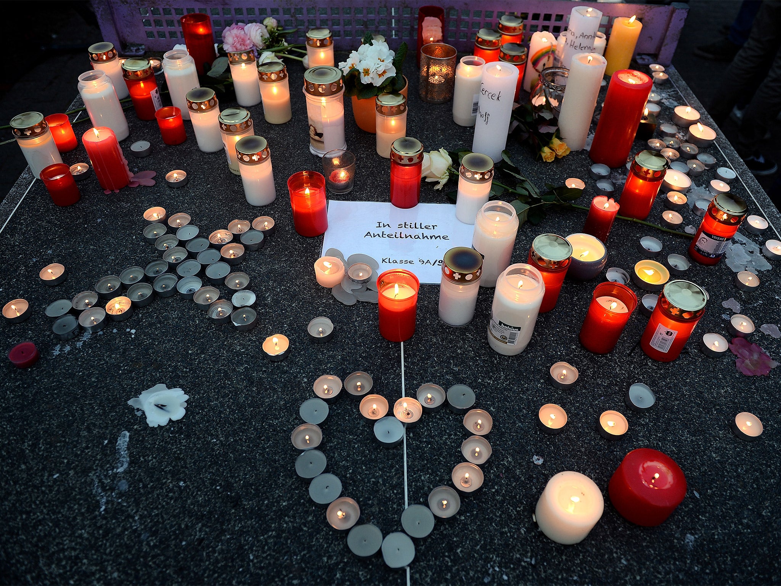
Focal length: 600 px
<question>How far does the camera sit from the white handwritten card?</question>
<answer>94.4cm</answer>
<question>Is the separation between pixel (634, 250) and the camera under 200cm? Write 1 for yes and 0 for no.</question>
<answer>1</answer>
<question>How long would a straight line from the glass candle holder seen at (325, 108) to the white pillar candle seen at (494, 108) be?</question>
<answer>28.4cm</answer>
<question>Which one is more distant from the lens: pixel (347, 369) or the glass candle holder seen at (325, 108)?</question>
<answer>The glass candle holder seen at (325, 108)</answer>
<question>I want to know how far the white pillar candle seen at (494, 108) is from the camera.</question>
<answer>100.2cm</answer>
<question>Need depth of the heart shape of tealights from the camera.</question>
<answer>71.2cm</answer>
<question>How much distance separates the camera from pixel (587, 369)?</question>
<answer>78.6cm</answer>
